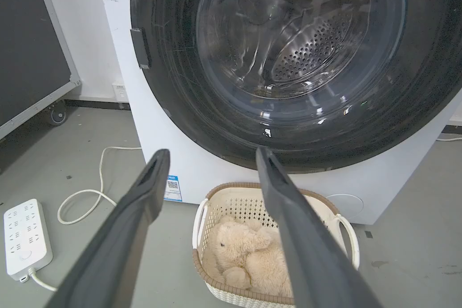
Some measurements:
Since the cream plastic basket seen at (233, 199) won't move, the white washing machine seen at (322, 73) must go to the left in the image to meet it.
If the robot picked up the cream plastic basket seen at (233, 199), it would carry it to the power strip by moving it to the left in the frame.
